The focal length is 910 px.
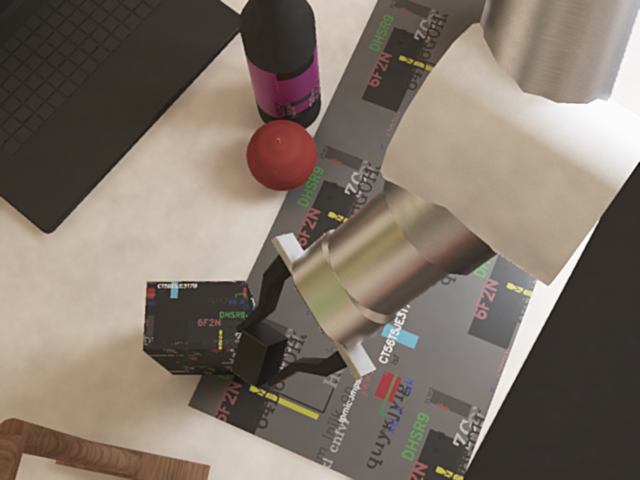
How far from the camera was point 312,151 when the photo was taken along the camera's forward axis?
3.285 feet

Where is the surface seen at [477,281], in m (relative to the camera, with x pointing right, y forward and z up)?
(0.174, 1.007, -0.046)

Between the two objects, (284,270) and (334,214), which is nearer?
(284,270)

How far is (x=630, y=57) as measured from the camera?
1083 millimetres

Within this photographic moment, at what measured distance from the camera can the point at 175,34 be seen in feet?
3.608

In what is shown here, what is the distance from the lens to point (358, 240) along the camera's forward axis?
0.575 metres

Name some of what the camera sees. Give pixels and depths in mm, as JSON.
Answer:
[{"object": "box", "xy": [195, 324], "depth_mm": 850}]

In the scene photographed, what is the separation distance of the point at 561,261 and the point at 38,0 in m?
0.844

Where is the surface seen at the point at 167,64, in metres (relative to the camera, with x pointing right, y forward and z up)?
(-0.182, 1.088, 0.210)

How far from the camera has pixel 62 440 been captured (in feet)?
2.270

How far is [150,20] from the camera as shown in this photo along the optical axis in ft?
3.630

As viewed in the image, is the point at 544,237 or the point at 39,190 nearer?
the point at 544,237

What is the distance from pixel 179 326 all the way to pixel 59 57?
1.405 ft

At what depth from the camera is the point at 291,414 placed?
38.25 inches

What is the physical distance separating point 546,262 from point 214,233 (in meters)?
0.586

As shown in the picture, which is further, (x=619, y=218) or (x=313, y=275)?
(x=619, y=218)

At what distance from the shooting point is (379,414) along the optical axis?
968mm
